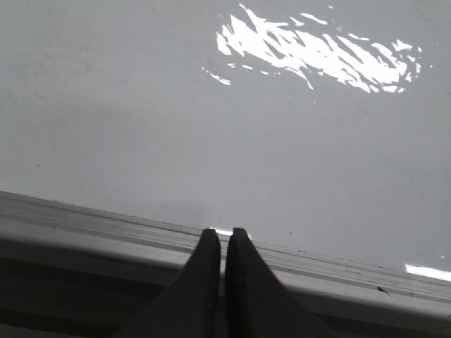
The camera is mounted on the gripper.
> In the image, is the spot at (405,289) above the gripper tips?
nope
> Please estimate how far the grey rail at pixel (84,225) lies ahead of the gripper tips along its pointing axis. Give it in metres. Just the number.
0.046
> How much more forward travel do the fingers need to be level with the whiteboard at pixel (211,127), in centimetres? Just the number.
7.7
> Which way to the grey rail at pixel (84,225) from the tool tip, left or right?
left
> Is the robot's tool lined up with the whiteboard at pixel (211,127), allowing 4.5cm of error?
yep
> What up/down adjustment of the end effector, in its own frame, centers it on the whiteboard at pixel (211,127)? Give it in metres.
0.022 up
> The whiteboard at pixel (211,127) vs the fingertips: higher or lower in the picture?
higher
